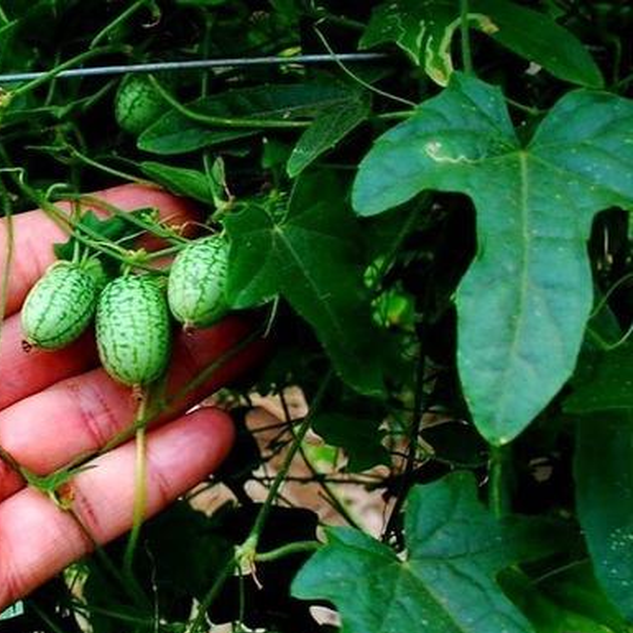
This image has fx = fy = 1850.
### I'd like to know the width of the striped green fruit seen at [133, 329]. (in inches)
roughly 0.7 inches

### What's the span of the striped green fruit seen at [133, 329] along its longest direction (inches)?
roughly 1.1 inches

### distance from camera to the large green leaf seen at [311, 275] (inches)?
roughly 18.0 inches

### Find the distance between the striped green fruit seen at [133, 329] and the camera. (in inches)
roughly 19.0 inches

